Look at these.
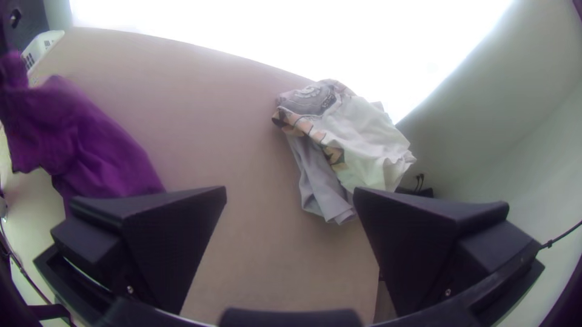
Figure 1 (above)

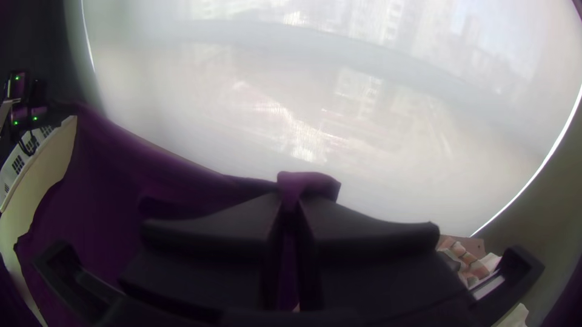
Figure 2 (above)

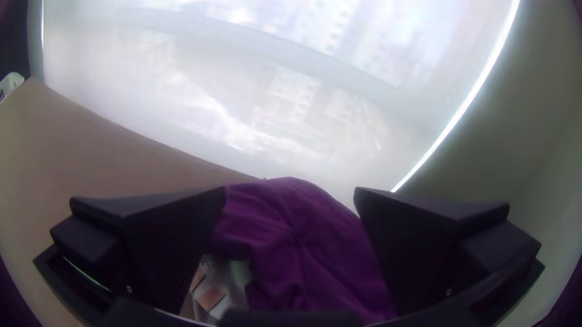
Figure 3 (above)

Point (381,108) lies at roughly 49 cm from the camera.
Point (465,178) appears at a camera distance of 45 cm.
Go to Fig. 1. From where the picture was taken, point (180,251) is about 6 cm away.
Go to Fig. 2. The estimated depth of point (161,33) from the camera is 44 cm.
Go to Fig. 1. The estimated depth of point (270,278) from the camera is 28 cm.
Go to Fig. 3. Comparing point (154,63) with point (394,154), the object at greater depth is point (394,154).
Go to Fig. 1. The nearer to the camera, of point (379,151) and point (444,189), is point (379,151).
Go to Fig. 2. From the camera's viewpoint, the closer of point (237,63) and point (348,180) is point (237,63).
